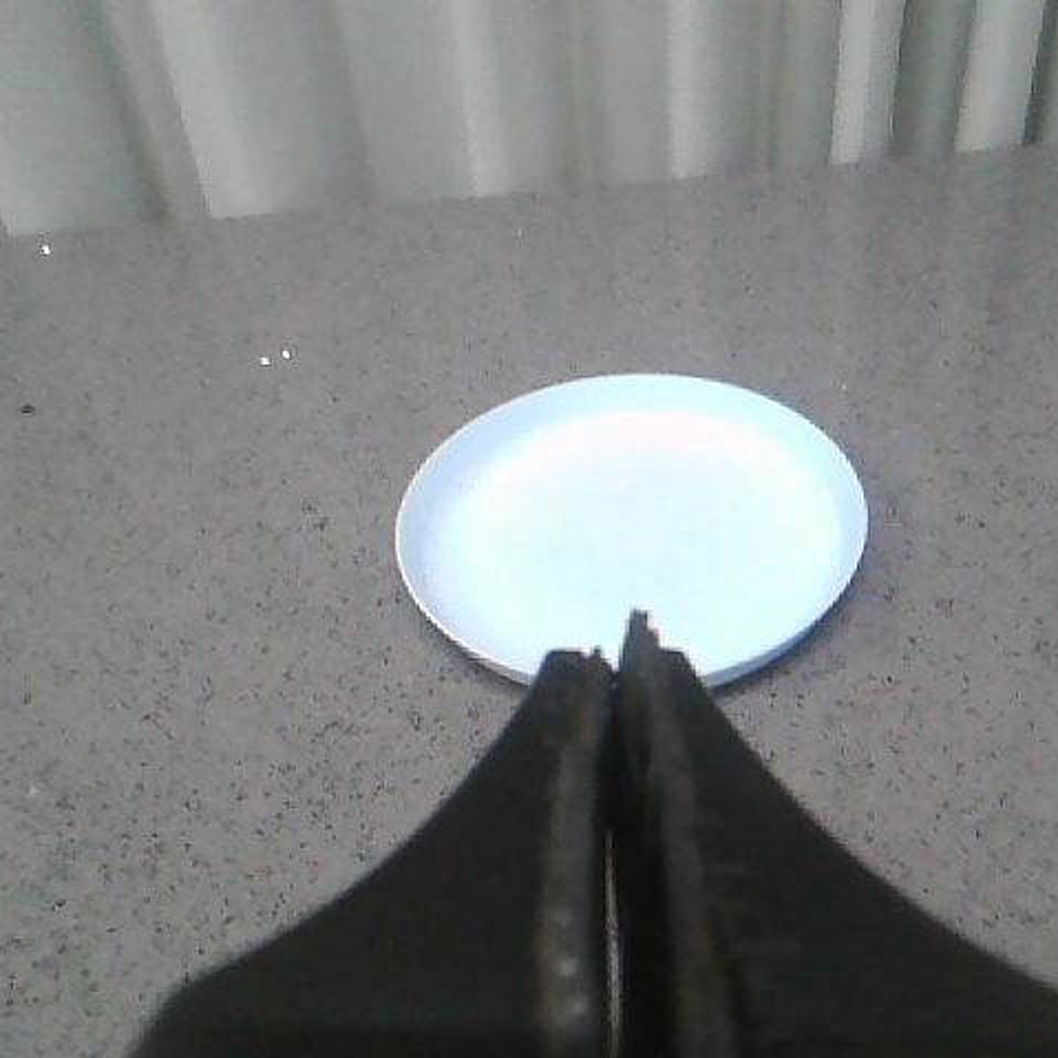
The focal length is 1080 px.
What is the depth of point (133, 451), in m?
0.512
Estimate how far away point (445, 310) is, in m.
0.598
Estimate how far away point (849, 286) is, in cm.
58.8
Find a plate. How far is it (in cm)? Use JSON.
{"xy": [679, 498], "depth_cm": 45.9}
